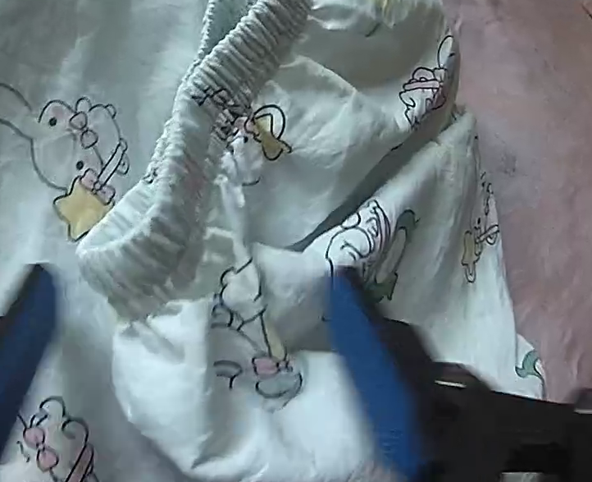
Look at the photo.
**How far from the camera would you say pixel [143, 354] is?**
Somewhere near 4.6 inches.

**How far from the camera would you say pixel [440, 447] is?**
Somewhere near 2.8 inches.

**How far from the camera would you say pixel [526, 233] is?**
Somewhere near 10.4 inches.

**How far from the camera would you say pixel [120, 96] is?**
Somewhere near 5.8 inches.

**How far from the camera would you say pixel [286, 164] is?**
Somewhere near 5.4 inches.

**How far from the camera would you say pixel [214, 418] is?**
Somewhere near 4.5 inches.

